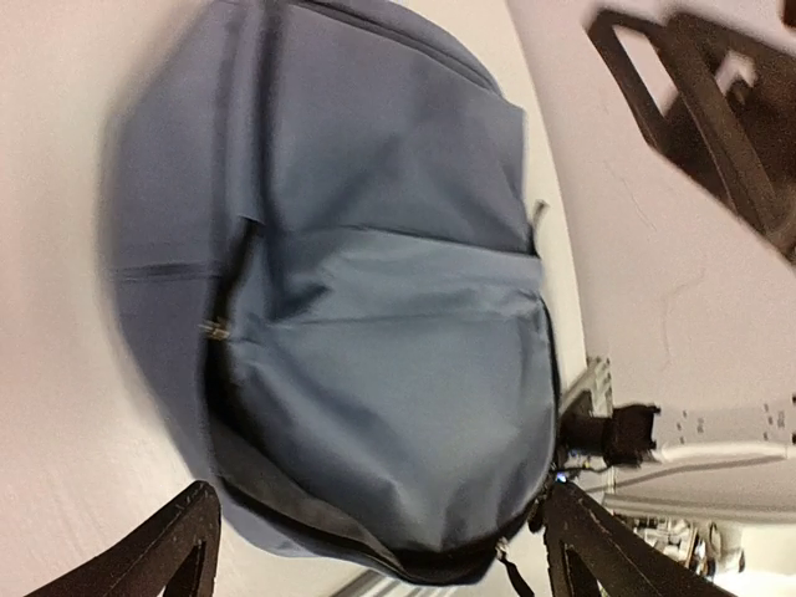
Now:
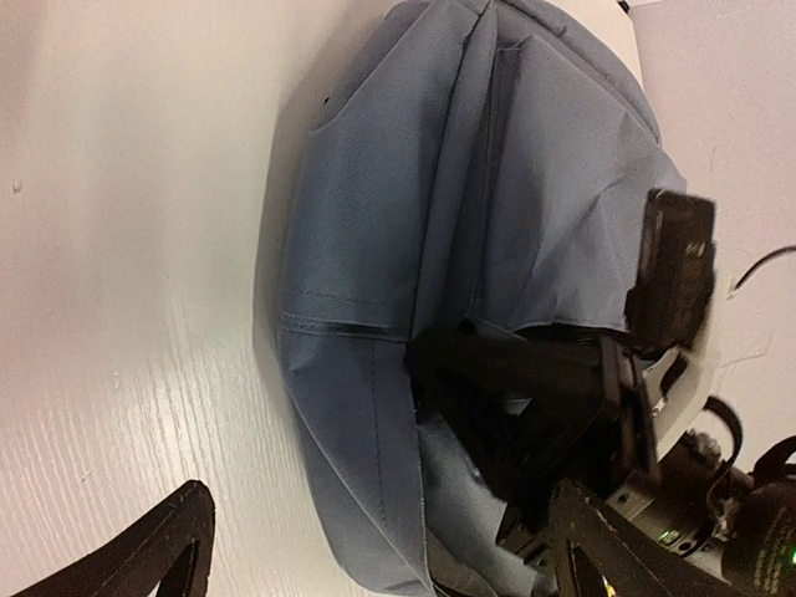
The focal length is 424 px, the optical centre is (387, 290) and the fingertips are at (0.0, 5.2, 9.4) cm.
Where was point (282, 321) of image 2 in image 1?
[112, 275]
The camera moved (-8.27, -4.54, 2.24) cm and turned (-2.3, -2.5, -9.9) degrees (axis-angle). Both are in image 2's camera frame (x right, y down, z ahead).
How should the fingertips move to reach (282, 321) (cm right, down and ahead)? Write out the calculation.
Same point in image 1: (112, 275)
Lens distortion: too large to triangulate
Depth ≈ 16.9 cm
Right of the camera = (x − centre x) × depth ÷ focal length = (282 − 387) × 16.9 ÷ 424 = -4.2 cm
Down from the camera = (y − centre y) × depth ÷ focal length = (321 − 290) × 16.9 ÷ 424 = 1.2 cm
From the fingertips = (right, down, depth) − fingertips = (-4.2, 1.2, 16.9) − (0.0, 5.2, 9.4) = (-4.2, -4.0, 7.5) cm
Between the fingers? no
